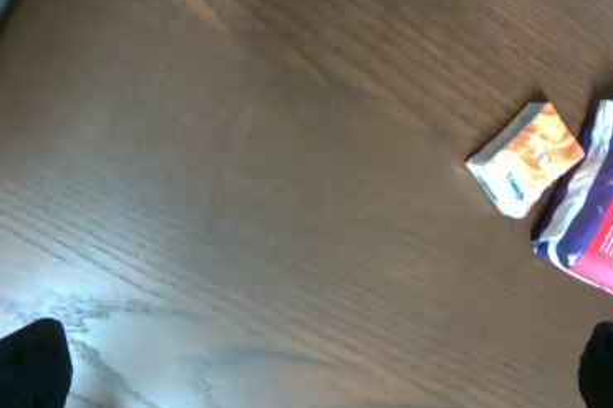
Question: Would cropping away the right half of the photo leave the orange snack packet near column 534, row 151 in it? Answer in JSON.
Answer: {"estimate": "no"}

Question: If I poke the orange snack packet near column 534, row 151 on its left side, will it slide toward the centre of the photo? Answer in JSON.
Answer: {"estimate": "no"}

